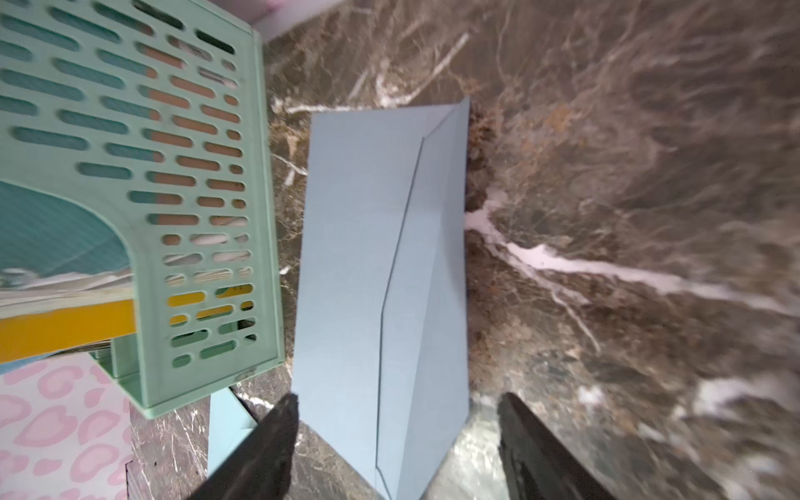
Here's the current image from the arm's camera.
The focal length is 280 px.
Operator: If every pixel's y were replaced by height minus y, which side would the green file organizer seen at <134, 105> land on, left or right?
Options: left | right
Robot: left
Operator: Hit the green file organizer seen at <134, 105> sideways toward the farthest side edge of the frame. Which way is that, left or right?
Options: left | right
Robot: right
